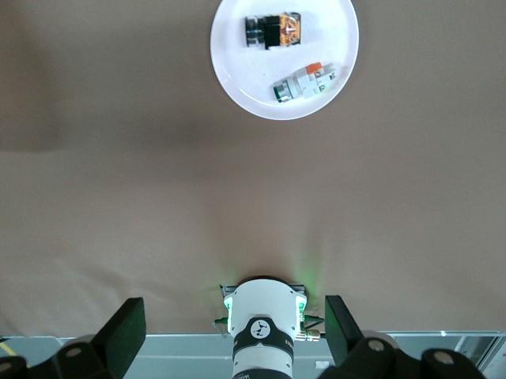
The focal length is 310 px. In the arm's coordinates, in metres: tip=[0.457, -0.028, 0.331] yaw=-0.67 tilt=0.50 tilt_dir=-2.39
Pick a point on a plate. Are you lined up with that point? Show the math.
Plate: pixel (248, 71)
Going straight down, the gripper lands at: (262, 100)
Offset right in the image ~ -0.020 m
Offset up in the image ~ 0.040 m
Image right, in the arm's axes = (cos(yaw), sin(yaw)) = (cos(-0.67), sin(-0.67)) = (0.784, -0.621)
Image up, in the arm's axes = (-sin(yaw), cos(yaw)) = (0.621, 0.784)
Move = offset right * image right + offset up * image up = -0.020 * (0.784, -0.621) + 0.040 * (0.621, 0.784) = (0.009, 0.044) m
Target = tip + move = (0.457, -0.028) + (0.009, 0.044) = (0.466, 0.016) m
Length of the move = sqrt(0.009**2 + 0.044**2) = 0.045 m
Lined up (within 0.02 m)? 0.045 >= 0.02, so no
